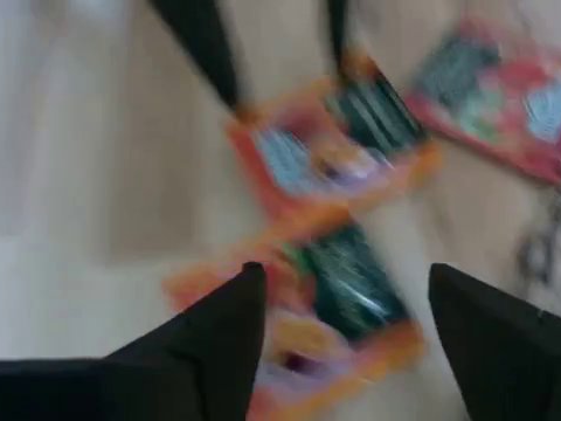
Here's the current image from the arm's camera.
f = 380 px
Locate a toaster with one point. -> There isn't a toaster in this view.
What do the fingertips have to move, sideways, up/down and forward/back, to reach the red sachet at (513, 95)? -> Approximately 7.9 centimetres to the right, 4.6 centimetres up and 8.1 centimetres forward.
